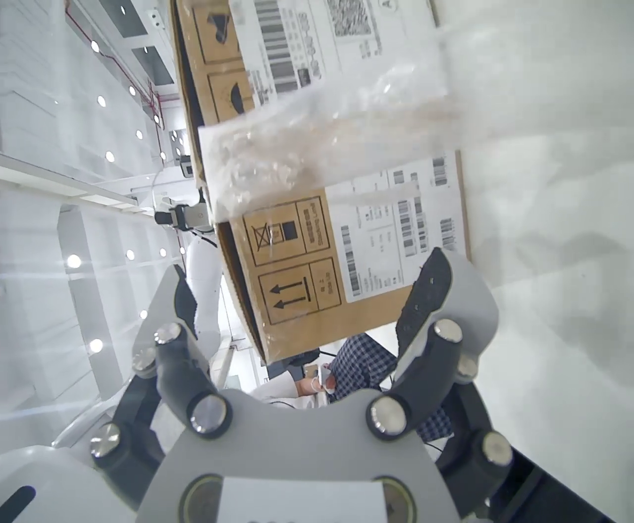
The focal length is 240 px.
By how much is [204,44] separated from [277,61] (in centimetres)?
4.0

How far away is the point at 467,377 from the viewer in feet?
0.234

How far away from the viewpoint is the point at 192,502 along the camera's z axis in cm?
4.2

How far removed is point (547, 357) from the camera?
127mm

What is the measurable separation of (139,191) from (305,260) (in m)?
6.489

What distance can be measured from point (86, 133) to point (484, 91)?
243.65 inches

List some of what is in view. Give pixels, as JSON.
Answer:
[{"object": "clear film strip", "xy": [327, 144]}]

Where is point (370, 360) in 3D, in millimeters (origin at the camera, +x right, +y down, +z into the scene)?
(206, 368, 792)

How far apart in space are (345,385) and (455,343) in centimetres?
88.9

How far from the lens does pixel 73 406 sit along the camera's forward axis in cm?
356.3

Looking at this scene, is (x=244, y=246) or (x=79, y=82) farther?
(x=79, y=82)

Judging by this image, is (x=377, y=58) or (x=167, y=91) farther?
(x=167, y=91)

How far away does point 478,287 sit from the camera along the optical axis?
0.258 feet

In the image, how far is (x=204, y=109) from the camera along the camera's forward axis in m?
0.124

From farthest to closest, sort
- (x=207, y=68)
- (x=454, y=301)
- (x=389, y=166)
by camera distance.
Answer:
1. (x=389, y=166)
2. (x=207, y=68)
3. (x=454, y=301)

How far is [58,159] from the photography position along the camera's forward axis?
3556 mm

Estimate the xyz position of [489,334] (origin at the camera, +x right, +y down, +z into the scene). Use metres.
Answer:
(0.059, 0.027, 0.074)

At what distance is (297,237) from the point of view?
14.2 cm
